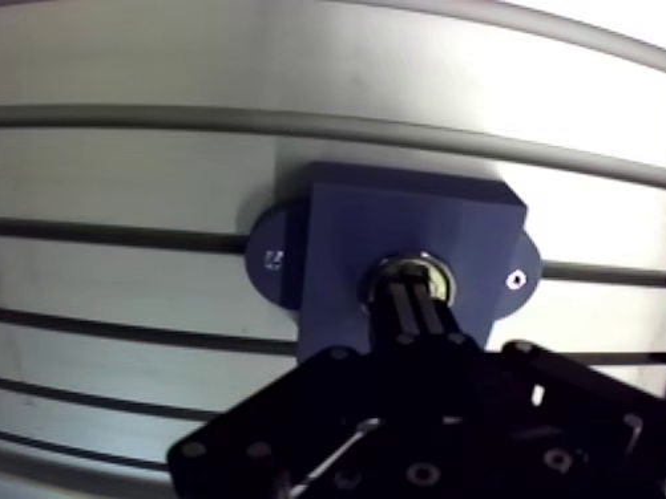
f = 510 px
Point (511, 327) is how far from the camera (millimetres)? 221 mm
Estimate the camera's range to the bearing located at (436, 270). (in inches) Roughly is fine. 7 in
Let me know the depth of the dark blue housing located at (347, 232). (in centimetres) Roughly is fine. 17 cm
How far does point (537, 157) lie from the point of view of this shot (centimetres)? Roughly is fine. 19 cm
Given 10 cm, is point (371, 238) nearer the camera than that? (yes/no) no
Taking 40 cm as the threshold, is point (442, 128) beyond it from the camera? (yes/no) no
